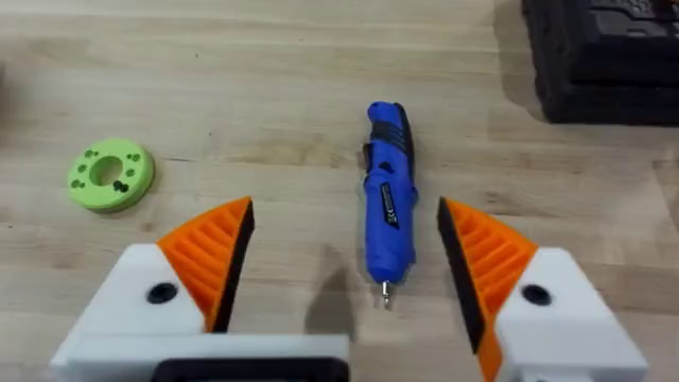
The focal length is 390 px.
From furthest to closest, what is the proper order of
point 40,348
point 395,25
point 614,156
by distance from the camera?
1. point 395,25
2. point 614,156
3. point 40,348

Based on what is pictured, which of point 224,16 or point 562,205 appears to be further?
point 224,16

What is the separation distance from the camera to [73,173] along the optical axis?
43.7cm

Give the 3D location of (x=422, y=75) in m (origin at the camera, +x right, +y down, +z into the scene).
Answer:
(0.102, -0.142, 0.503)

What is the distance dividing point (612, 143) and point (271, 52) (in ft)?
1.446

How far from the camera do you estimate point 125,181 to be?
43.1 cm

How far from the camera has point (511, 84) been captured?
493 mm

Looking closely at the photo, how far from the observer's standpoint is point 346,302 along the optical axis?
391 millimetres

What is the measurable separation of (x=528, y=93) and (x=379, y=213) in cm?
26.4

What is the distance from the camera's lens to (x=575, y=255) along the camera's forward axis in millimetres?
403

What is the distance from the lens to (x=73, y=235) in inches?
16.89

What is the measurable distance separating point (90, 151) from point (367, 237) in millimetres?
338

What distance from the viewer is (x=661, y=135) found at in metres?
0.457

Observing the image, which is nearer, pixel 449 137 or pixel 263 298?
pixel 263 298

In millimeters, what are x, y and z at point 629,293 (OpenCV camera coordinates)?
(285, 108, 386)

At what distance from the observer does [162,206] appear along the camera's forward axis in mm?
440

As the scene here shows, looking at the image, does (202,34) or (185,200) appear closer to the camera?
(185,200)

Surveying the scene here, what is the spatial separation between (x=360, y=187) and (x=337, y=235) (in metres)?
0.061

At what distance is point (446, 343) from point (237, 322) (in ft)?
0.677

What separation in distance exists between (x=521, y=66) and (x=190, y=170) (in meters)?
0.437

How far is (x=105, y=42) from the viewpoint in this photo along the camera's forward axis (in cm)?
54.4

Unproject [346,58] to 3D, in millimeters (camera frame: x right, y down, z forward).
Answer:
(3, -170, 519)

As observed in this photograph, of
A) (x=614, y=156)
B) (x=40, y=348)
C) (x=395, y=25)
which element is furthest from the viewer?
(x=395, y=25)
